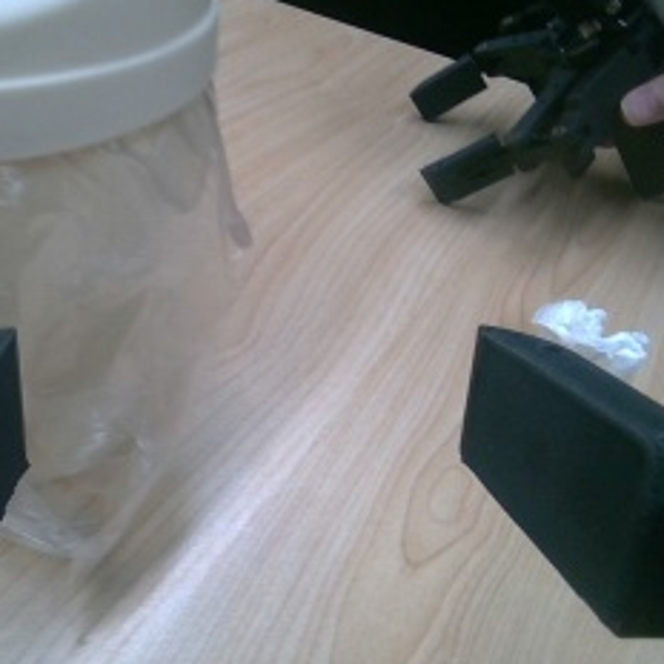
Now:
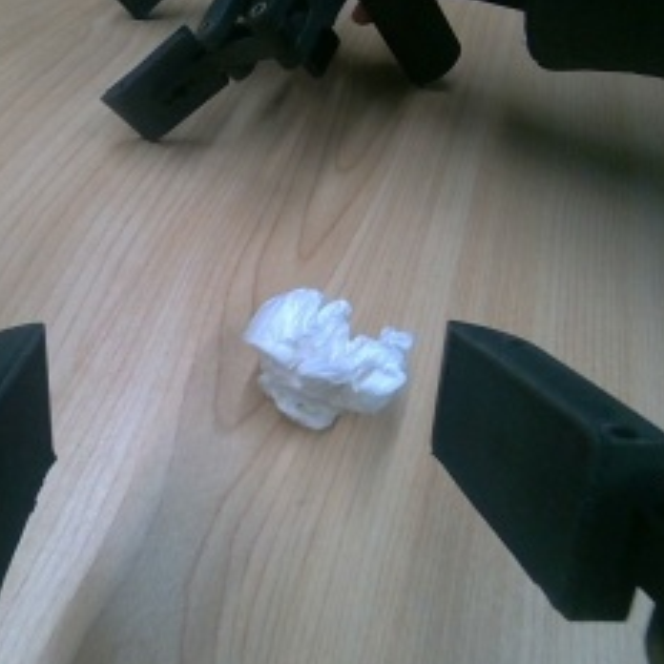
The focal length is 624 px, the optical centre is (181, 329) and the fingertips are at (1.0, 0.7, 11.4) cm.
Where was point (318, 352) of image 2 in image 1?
[587, 332]
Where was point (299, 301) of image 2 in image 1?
[573, 305]
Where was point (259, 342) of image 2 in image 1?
[544, 323]
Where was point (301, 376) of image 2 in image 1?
[573, 346]
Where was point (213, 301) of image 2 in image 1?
[494, 307]
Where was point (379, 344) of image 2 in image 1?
[627, 335]
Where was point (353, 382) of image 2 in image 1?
[610, 351]
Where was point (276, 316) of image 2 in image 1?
[557, 310]
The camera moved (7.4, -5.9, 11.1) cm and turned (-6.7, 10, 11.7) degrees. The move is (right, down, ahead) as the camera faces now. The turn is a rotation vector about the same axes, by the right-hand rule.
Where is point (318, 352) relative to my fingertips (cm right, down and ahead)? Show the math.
In image 1: (587, 332)
Lens distortion: small
Corrected for the turn = (587, 332) rotated by (6.7, -10, -11.7) degrees = (437, 196)
Disparity in y = 196 - 352 = -156 px
Pixels from centre = 196 - 329 = -133 px
Depth = (focal length * move down - pixels from centre * move ahead) / disparity = (624 * (-5.9) - (-133) * 11.1) / (-156) = (-3681.6 - (-1476.3)) / (-156) = -2205.3 / (-156) = 14.1 cm
Right of the camera = (x - centre x) * depth / focal length = (318 - 181) * 14.1 / 624 = 3.1 cm
Down from the camera = (y - centre y) * depth / focal length = (352 - 329) * 14.1 / 624 = 0.5 cm
From the fingertips = (right, down, depth) - fingertips = (3.1, 0.5, 14.1) - (1.0, 0.7, 11.4) = (2.1, -0.2, 2.7) cm
Between the fingers? no
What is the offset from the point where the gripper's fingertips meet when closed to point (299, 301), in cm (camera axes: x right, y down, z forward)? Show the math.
In image 1: (573, 305)
Lens distortion: small
Corrected for the turn = (573, 305) rotated by (6.7, -10, -11.7) degrees = (422, 173)
Disparity in y = 173 - 301 = -128 px
Pixels from centre = 173 - 329 = -156 px
Depth = (focal length * move down - pixels from centre * move ahead) / disparity = (624 * (-5.9) - (-156) * 11.1) / (-128) = (-3681.6 - (-1731.6)) / (-128) = -1950 / (-128) = 15.2 cm
Right of the camera = (x - centre x) * depth / focal length = (299 - 181) * 15.2 / 624 = 2.9 cm
Down from the camera = (y - centre y) * depth / focal length = (301 - 329) * 15.2 / 624 = -0.7 cm
From the fingertips = (right, down, depth) - fingertips = (2.9, -0.7, 15.2) - (1.0, 0.7, 11.4) = (1.9, -1.4, 3.8) cm
Between the fingers? no
